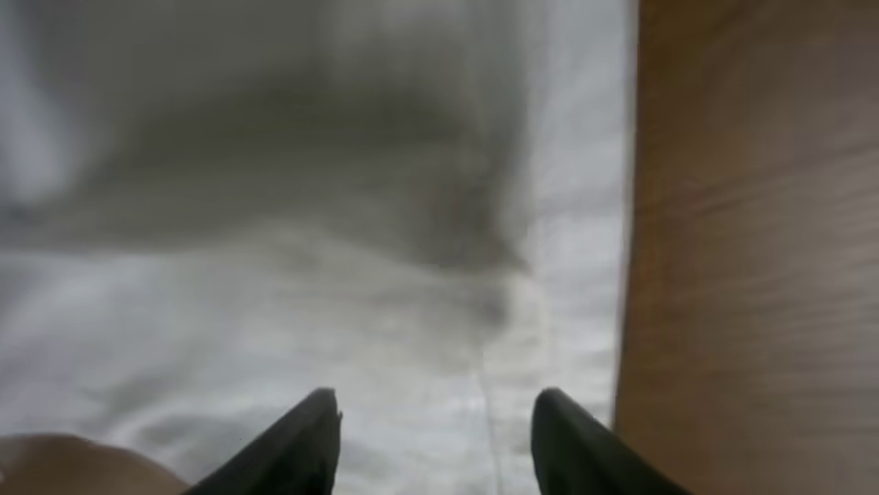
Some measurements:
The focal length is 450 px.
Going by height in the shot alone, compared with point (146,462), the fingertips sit higher.
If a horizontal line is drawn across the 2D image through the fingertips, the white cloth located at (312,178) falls above it.
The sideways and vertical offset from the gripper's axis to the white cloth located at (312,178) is 0.033 m left and 0.038 m up.
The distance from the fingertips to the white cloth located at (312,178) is 0.066 m.
